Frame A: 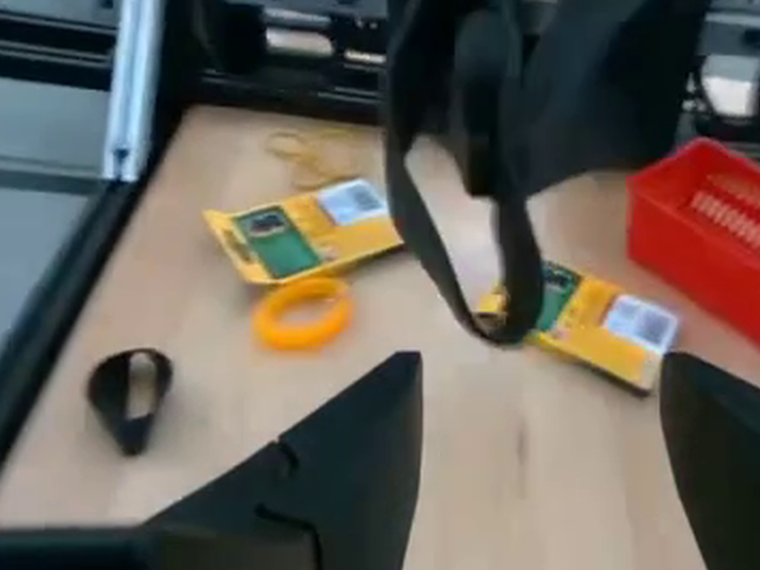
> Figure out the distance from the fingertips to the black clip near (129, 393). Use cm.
28.8
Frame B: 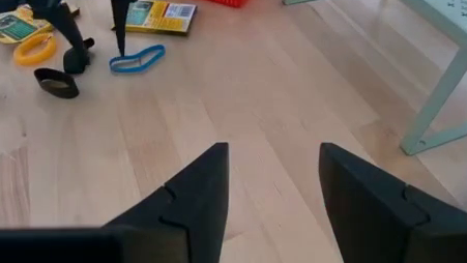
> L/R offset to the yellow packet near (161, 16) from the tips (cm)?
left by 13.9
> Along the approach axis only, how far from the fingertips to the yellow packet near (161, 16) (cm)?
41.2
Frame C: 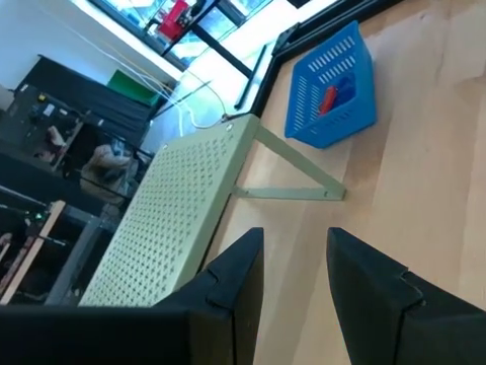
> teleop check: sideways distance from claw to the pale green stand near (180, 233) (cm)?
left by 8.7
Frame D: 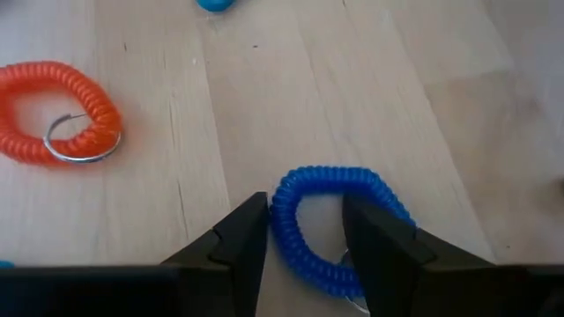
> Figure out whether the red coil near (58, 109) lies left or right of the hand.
left
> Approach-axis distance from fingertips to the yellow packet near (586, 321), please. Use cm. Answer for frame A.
28.4
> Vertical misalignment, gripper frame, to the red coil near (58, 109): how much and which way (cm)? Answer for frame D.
up by 3.5
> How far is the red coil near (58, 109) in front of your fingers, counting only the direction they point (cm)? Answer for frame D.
1.0
